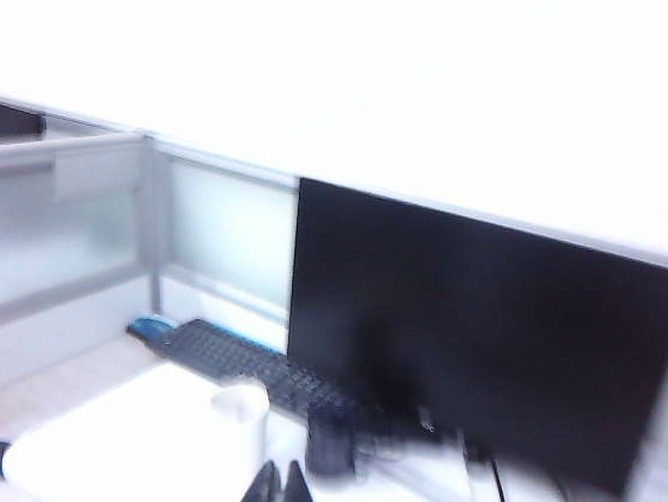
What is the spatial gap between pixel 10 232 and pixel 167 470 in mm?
506

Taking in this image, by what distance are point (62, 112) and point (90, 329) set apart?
1.531ft

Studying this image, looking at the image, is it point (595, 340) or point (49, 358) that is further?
point (49, 358)

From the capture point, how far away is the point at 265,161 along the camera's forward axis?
0.953 meters

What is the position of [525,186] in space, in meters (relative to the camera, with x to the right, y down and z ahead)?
(0.251, -0.084, 0.714)

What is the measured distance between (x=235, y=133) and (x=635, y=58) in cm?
62.9

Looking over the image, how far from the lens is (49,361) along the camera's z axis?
1058 millimetres

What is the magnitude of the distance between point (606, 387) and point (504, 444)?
0.169m

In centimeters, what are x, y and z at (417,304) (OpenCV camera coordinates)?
(11.4, 7.3, 73.7)

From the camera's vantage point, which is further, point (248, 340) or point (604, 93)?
point (248, 340)

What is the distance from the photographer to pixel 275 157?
0.937m

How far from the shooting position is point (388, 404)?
32.43 inches

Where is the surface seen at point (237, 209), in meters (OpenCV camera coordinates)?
(-0.187, -0.081, 1.050)

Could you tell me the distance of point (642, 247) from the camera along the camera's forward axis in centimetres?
58.0

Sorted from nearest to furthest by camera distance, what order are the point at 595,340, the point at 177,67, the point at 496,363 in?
the point at 595,340 < the point at 496,363 < the point at 177,67

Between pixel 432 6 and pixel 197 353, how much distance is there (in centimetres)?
71.3

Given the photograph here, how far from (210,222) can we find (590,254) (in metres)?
0.746

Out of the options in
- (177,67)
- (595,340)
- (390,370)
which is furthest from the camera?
(177,67)

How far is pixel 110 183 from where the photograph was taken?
1.073m

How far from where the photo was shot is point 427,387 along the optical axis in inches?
30.26

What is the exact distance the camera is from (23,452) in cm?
78.5

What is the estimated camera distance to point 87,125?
3.885ft

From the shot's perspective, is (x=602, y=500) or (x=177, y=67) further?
(x=177, y=67)
